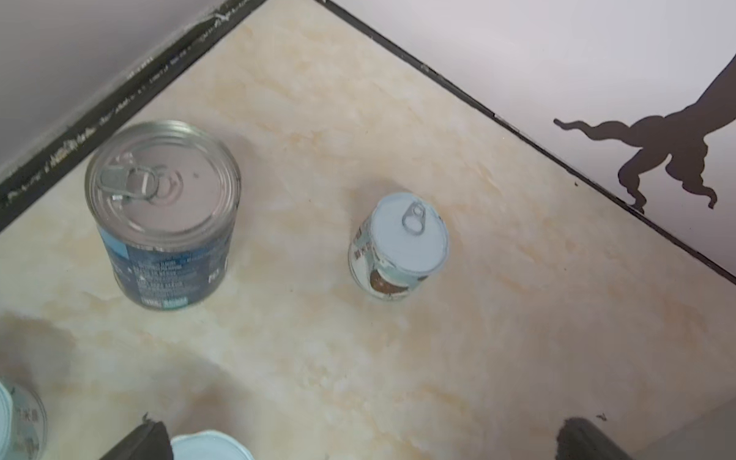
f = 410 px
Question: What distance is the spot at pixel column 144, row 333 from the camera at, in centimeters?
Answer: 30.4 centimeters

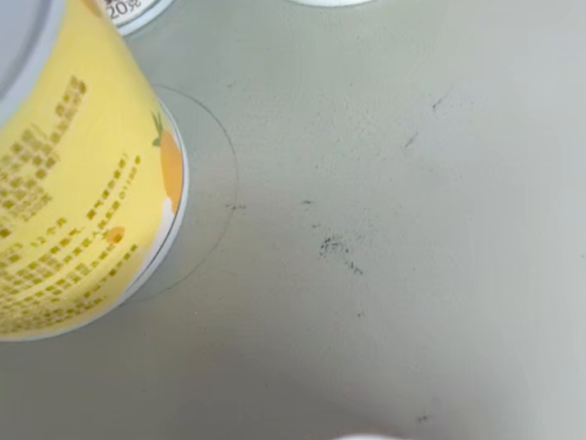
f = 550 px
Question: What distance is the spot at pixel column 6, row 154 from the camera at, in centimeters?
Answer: 10.0 centimeters

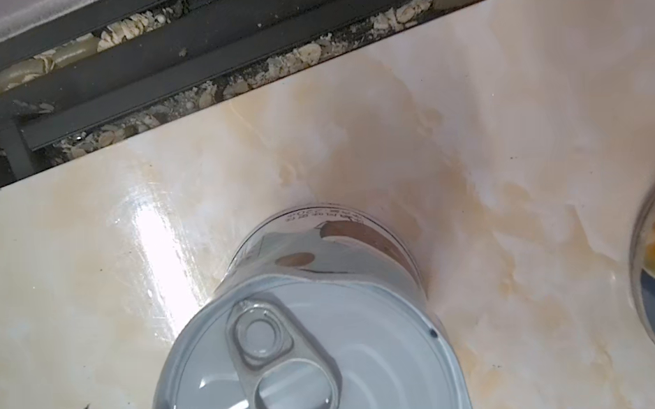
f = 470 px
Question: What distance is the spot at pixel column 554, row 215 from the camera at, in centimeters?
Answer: 16.5 centimeters

